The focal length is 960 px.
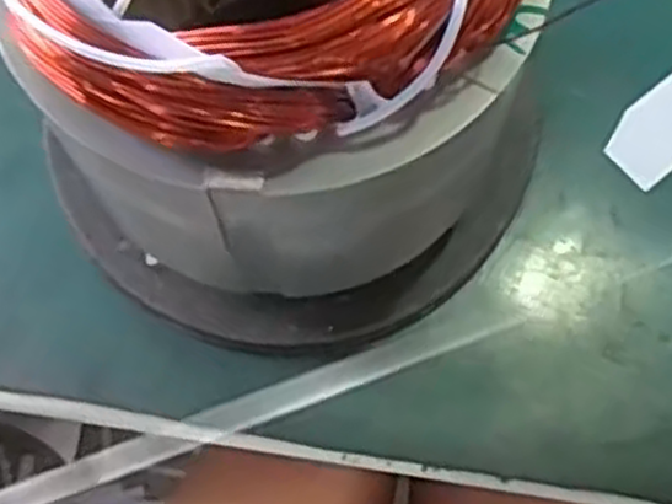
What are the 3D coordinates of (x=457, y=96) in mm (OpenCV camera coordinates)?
(31, -40, 243)

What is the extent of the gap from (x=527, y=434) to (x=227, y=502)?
245 mm

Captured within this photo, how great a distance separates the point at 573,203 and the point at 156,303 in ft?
0.548

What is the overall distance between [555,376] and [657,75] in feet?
0.438

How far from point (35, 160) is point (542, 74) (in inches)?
8.41

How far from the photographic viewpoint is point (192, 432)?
339 mm

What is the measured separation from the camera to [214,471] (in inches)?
22.48

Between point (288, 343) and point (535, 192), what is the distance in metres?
0.114

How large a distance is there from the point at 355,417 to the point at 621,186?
139 millimetres

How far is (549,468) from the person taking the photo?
361 mm

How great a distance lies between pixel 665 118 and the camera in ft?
1.283

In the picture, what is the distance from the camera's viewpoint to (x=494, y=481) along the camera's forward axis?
0.363m

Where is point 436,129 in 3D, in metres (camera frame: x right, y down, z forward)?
(0.026, -0.031, 0.244)

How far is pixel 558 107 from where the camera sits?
0.389m

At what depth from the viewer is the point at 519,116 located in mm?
385

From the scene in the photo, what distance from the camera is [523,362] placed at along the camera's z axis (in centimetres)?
36.7

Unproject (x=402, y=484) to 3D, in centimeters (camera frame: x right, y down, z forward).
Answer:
(4.0, 14.0, 61.1)

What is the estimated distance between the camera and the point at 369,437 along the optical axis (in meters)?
0.362
